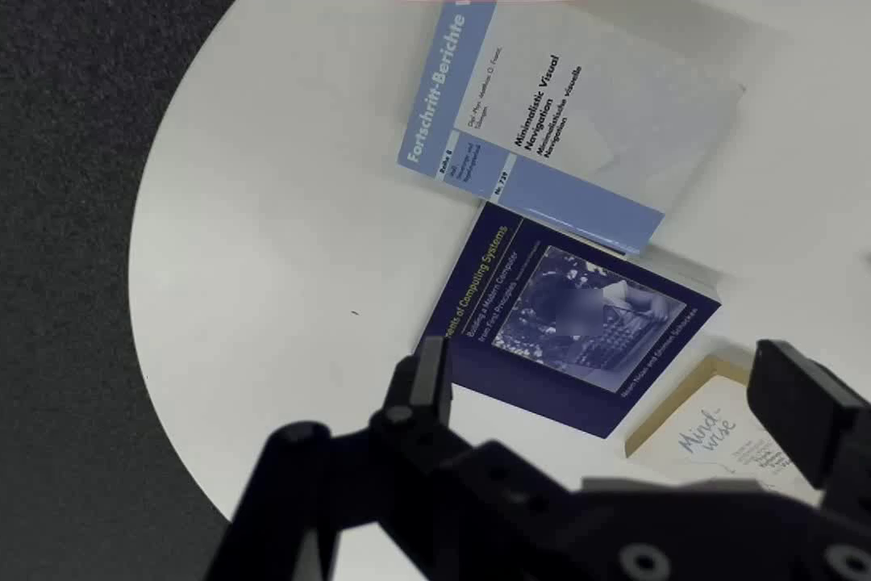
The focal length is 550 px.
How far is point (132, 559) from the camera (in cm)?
200.7
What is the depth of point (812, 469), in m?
0.130
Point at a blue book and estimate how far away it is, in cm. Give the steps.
Location: (567, 325)
Edge pixels: (446, 283), (664, 368)
Size in pixels = sqrt((664 - 446)^2 + (368 - 283)^2) = 234 px
True size ≈ 22.6 cm
Distance from the camera = focal length * true size / size in pixels = 550 * 22.6 / 234 = 53.1 cm
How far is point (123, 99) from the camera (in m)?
1.076
